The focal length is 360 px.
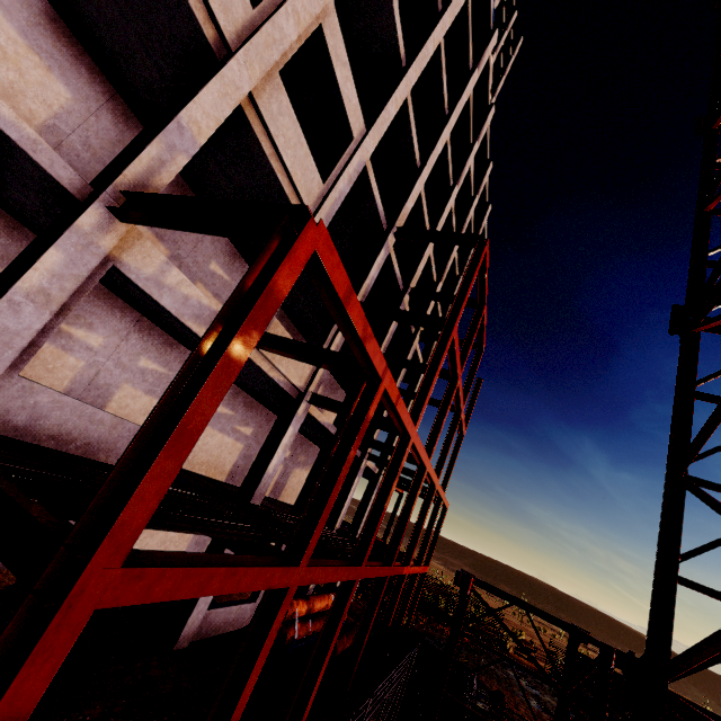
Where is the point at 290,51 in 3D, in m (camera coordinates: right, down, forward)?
(-1.63, -7.15, 8.34)

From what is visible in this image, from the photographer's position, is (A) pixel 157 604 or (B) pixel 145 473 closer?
(B) pixel 145 473

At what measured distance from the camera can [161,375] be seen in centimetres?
1198

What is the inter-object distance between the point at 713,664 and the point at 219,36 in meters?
11.9

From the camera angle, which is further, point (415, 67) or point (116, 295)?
point (415, 67)

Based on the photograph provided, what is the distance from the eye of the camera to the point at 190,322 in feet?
25.6

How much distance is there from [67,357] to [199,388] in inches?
341

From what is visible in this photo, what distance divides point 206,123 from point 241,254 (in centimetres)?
689

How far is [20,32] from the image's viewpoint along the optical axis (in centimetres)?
729

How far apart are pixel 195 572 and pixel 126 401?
911 cm

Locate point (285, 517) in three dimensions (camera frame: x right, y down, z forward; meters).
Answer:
(-2.35, 4.92, 11.29)

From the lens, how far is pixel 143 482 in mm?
3057

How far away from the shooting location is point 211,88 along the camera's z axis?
22.1 ft

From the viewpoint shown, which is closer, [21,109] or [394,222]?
[21,109]

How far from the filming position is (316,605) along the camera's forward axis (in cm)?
1483

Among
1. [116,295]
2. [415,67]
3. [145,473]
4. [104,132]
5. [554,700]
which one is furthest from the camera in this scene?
[554,700]

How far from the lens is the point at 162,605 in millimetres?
11688

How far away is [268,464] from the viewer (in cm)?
1146

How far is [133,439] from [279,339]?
5771mm

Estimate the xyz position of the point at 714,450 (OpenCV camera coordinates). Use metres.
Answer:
(4.69, 1.18, 4.77)

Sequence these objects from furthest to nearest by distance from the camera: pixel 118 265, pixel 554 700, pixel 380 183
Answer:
pixel 554 700 → pixel 380 183 → pixel 118 265

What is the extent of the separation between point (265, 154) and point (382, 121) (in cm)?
571

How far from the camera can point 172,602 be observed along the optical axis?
12.2m
